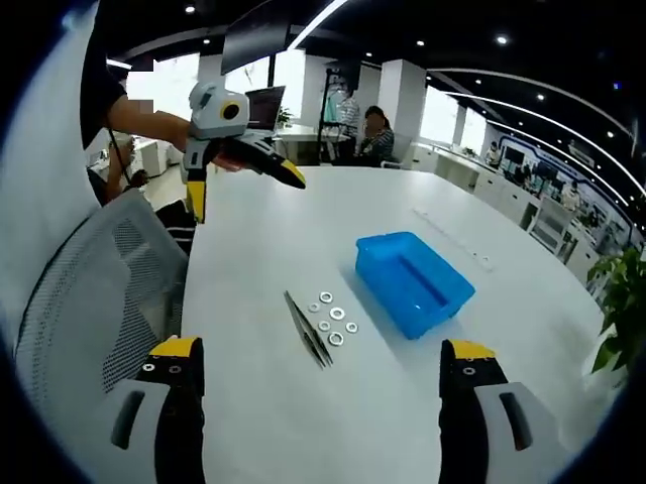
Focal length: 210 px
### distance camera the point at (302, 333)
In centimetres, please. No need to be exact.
roughly 24 centimetres

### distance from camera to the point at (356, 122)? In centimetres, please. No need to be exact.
roughly 198 centimetres

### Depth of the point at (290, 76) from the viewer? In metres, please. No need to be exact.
roughly 3.24 metres

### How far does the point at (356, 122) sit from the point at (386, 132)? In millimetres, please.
roughly 329 millimetres

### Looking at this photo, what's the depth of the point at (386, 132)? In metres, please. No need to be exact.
roughly 1.98 metres

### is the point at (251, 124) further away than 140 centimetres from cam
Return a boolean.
false

